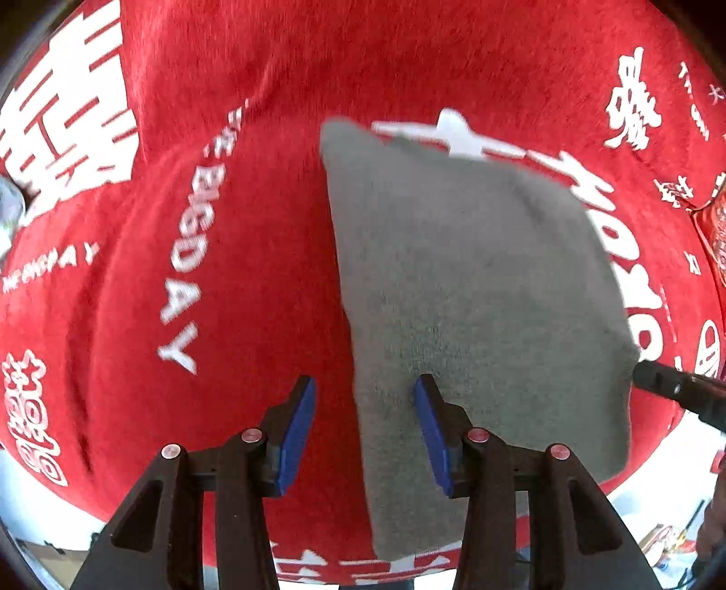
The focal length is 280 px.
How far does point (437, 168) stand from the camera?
0.158 m

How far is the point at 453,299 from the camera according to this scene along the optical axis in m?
0.130

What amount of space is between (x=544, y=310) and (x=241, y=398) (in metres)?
0.185

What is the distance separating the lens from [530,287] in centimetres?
13.8

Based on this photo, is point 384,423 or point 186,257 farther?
point 186,257

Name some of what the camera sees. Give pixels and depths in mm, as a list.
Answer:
- red printed cover (227, 91): 203 mm
- grey folded cloth (477, 291): 132 mm

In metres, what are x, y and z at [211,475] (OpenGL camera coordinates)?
(-0.045, -0.050, -0.064)

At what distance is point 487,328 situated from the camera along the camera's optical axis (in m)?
0.128

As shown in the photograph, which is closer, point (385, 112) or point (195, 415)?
point (195, 415)

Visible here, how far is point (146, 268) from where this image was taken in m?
0.180

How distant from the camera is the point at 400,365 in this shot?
0.402ft

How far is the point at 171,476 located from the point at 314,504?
11.3cm

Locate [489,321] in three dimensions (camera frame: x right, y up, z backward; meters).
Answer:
(0.061, -0.006, -0.129)

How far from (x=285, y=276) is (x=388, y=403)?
0.105m

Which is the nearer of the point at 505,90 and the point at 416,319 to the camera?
the point at 416,319

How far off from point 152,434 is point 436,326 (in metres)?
0.205

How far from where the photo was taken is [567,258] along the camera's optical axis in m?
0.149

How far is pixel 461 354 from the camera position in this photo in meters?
0.123
